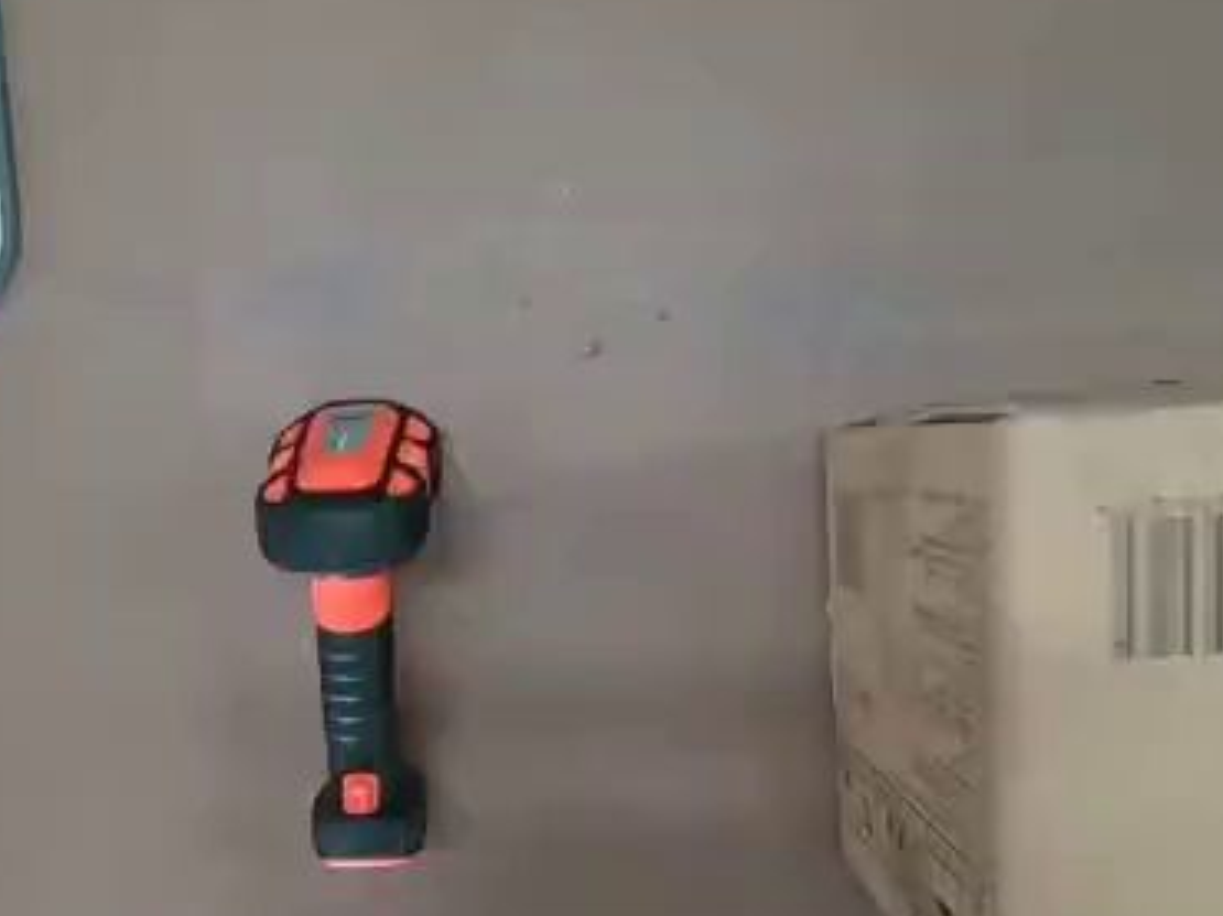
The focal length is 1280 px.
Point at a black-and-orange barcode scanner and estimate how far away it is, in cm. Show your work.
Position in the image: (358, 464)
Opposite edges: (331, 864), (352, 402)
Size in pixels = √((352 - 331)² + (864 - 402)²) = 462 px
Physical size ≈ 20.2 cm
Depth = focal length × physical size / size in pixels = 1280 × 20.2 / 462 = 56.0 cm
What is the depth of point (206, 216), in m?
0.571
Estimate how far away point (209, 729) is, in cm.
60.8
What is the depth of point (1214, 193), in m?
0.552
